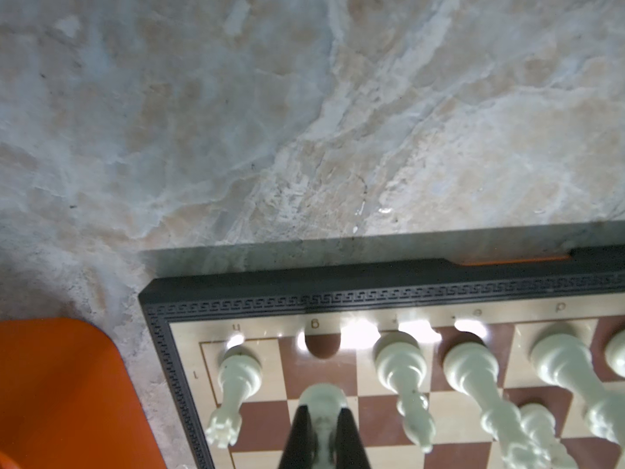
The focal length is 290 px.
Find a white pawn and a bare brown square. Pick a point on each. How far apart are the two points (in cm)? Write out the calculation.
White pawn: at (536, 416), depth ≈ 12.3 cm
Bare brown square: at (454, 462), depth ≈ 14.3 cm
Offset in the image plane ≈ 4.0 cm
Depth offset = 14.3 − 12.3 = 2.0 cm
Distance = √(offset in the image plane² + depth offset²) = √(4.0² + 2.0²) = 4.5 cm
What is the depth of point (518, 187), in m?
0.109
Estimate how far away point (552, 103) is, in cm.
9.8
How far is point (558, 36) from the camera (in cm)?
9.1
